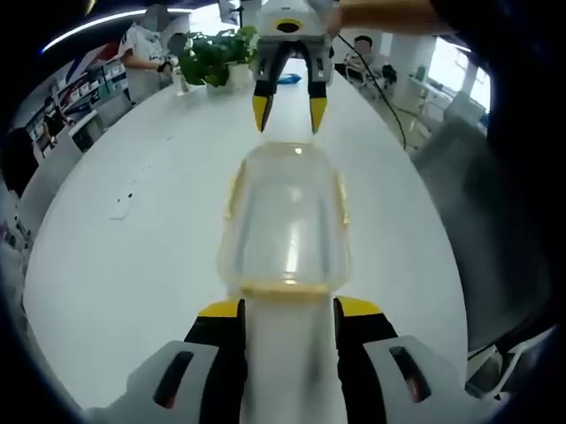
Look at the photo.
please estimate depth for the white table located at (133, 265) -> 191 millimeters
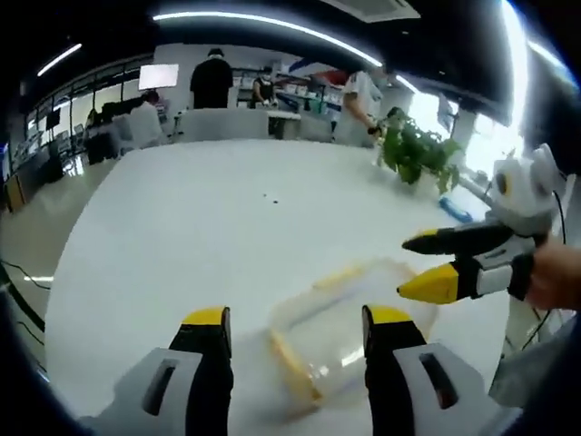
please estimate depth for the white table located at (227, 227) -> 325 millimeters
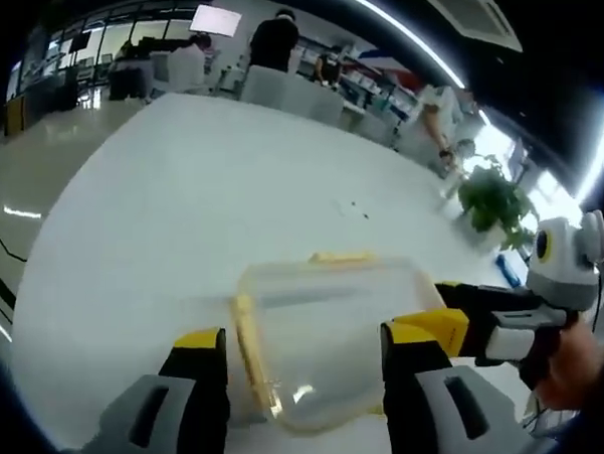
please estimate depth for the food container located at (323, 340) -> 173 millimeters
